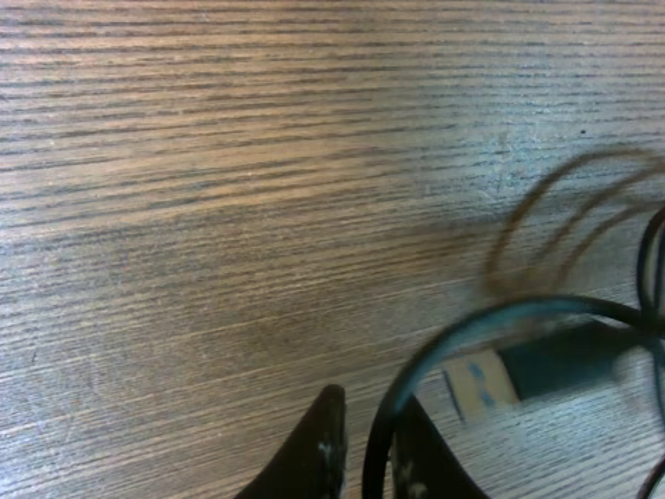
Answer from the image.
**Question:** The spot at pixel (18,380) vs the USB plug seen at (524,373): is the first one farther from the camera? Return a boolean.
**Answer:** false

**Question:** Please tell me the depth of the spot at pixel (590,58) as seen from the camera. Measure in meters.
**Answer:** Roughly 0.13 m from the viewpoint.

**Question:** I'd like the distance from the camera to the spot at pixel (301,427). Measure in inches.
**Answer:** 3 in from the camera.

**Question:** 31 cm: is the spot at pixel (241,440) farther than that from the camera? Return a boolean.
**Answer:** false

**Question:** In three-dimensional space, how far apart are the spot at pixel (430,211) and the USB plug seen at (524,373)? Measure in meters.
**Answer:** About 0.07 m, straight-line.

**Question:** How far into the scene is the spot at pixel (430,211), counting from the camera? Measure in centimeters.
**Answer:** Estimated at 13 cm.

